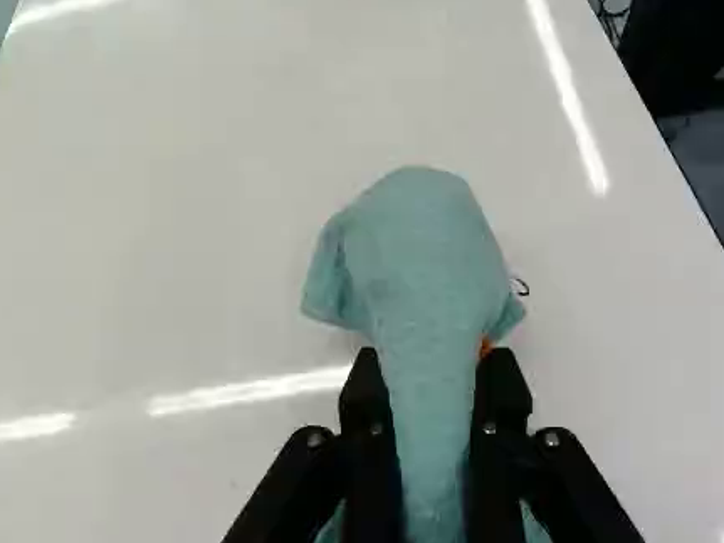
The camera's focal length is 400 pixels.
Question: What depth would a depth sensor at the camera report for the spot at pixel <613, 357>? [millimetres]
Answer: 224

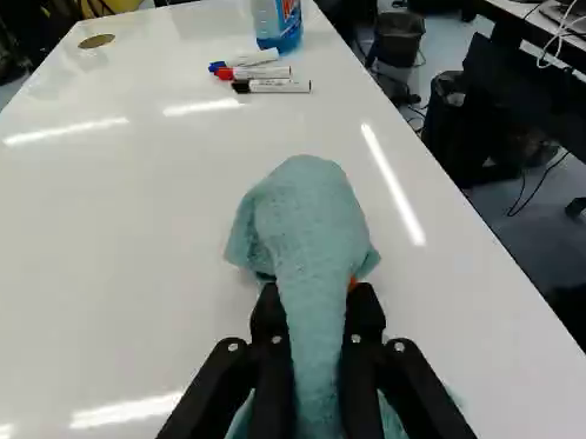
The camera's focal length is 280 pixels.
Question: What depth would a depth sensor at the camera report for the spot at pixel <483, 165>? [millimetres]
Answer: 1282

